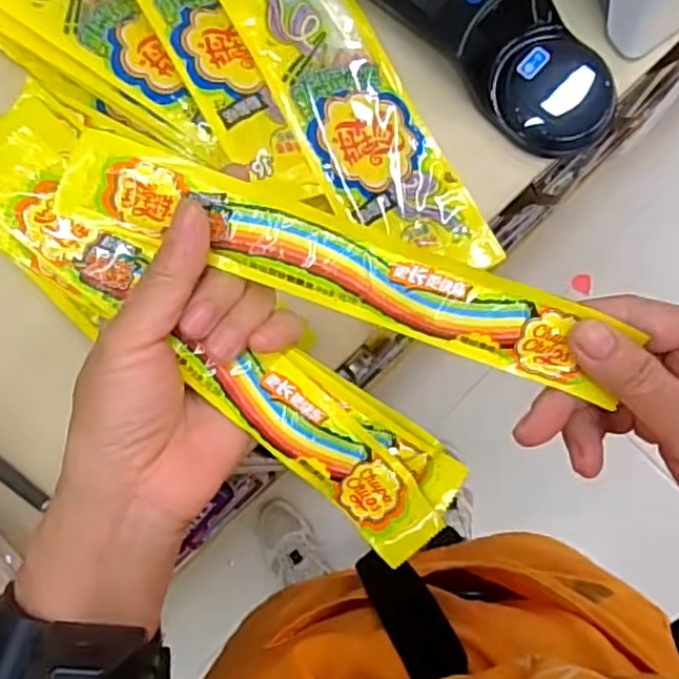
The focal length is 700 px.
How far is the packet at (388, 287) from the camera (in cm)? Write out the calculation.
Opposite edges: (60, 190), (612, 398)
Real span ~ 23.7 cm
Span in the image = sqrt((612 - 60)**2 + (398 - 190)**2) = 590 px
Depth = focal length * real span / span in the image = 700 * 23.7 / 590 = 28.1 cm
